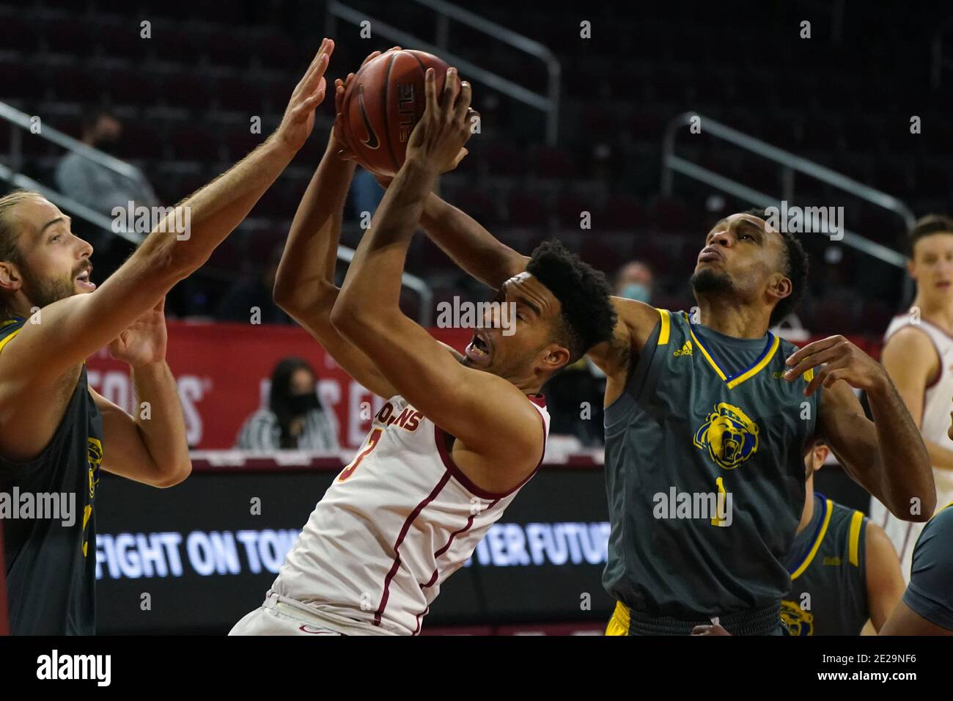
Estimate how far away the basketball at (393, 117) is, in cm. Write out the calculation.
Edges: (422, 51), (364, 168)
Actual size ≈ 36.5 cm
Size in pixels = √((422 - 364)² + (168 - 51)²) = 131 px
Focal length ≈ 1280 px
Depth = focal length · actual size / size in pixels = 1280 · 36.5 / 131 = 356.6 cm
